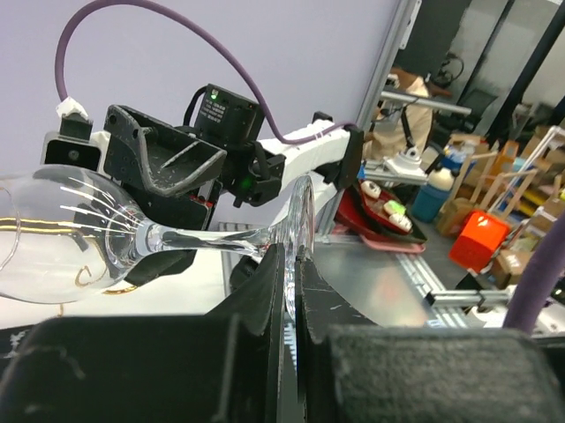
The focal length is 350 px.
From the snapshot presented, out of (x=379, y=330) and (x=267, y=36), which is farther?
(x=267, y=36)

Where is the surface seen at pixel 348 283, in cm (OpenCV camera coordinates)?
(15.3, 17.9, 86.5)

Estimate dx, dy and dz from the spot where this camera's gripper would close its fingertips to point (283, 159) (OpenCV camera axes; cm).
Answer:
(-0.5, -8.6, 28.9)

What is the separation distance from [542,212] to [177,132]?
9.835 ft

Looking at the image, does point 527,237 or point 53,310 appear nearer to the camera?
point 53,310

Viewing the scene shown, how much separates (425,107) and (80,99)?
925 millimetres

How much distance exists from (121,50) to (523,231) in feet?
9.93

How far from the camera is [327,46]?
72.7 centimetres

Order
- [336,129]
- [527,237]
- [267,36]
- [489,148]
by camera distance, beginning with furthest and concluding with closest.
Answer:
[489,148], [527,237], [267,36], [336,129]

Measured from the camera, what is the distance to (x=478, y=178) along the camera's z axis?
3278 mm

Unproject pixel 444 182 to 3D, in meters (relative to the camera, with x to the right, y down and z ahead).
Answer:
(1.228, -0.228, 2.679)

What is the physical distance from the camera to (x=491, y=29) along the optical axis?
13.919 feet

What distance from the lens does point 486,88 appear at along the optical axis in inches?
174.55

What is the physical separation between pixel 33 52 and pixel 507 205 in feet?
12.14

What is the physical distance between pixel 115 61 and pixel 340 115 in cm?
49.0

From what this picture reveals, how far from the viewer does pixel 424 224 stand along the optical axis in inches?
113.40

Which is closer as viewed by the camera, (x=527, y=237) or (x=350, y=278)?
(x=350, y=278)

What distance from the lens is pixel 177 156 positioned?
243 millimetres

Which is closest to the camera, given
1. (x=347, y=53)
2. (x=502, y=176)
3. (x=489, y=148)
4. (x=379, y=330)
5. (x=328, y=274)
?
(x=379, y=330)

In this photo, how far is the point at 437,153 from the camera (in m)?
2.11

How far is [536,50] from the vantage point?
399.4cm

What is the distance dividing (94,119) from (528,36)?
5.03 meters

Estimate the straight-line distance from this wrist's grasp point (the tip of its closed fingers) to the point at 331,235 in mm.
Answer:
874

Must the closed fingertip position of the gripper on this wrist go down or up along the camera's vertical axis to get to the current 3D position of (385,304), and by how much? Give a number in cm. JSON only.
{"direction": "down", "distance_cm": 20.4}

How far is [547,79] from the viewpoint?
4019 millimetres

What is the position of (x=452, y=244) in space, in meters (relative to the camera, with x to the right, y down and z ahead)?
(1.311, 0.258, 2.721)

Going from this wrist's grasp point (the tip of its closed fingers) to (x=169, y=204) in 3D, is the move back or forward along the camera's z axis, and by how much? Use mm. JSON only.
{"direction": "forward", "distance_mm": 136}
